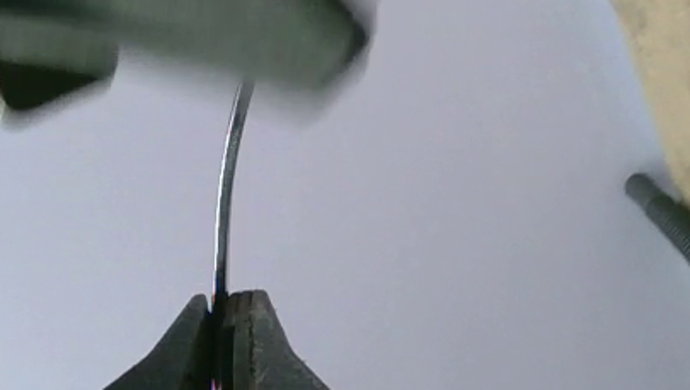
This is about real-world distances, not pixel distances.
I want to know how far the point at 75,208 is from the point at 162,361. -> 0.522 m
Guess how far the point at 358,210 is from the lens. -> 0.638 m
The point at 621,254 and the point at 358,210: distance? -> 0.221 m
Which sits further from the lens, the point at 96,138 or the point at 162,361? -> the point at 96,138
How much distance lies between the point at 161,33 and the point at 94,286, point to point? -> 0.546 m
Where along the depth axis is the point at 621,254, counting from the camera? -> 0.636 m
